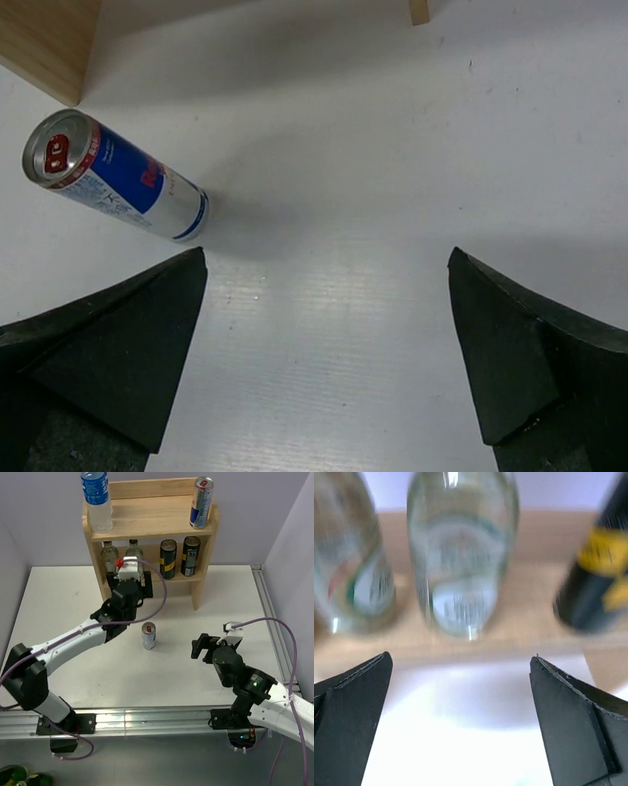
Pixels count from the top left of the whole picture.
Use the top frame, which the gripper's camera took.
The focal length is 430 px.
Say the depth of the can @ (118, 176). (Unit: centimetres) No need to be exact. The depth is 28 cm.
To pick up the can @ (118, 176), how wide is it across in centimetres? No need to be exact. The can @ (118, 176): about 5 cm.
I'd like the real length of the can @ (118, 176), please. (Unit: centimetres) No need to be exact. I'd guess 14 cm.
